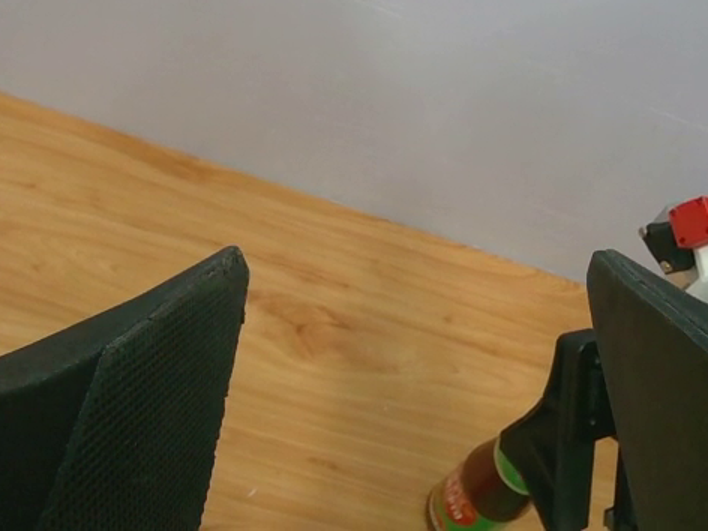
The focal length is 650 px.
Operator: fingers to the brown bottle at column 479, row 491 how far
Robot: 33.6 centimeters
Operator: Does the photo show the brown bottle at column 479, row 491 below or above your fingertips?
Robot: below
